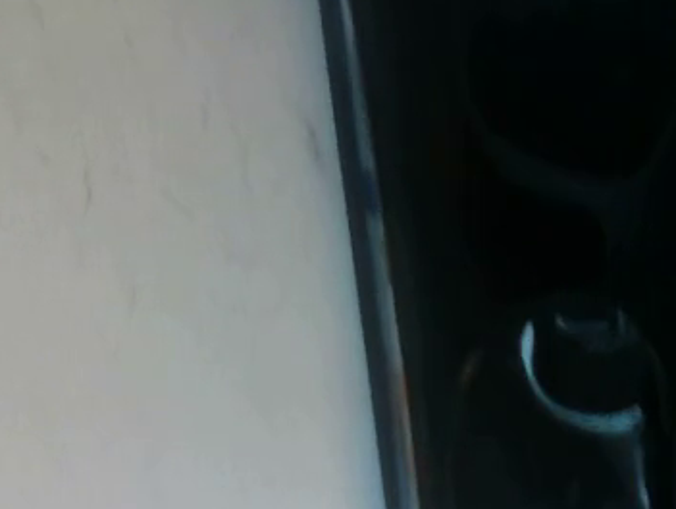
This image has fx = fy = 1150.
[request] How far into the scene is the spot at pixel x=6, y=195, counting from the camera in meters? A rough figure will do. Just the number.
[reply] 0.21
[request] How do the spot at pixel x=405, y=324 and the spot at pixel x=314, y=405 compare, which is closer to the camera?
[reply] spot at pixel x=405, y=324
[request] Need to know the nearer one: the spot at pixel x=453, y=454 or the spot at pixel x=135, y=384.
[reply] spot at pixel x=453, y=454
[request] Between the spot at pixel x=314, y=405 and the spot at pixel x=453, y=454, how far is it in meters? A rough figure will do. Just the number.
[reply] 0.04
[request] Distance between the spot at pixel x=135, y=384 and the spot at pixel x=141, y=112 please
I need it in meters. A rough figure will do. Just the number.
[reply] 0.05
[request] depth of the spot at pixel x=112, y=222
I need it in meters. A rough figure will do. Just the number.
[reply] 0.21
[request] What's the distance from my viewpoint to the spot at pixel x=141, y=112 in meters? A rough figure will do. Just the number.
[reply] 0.21
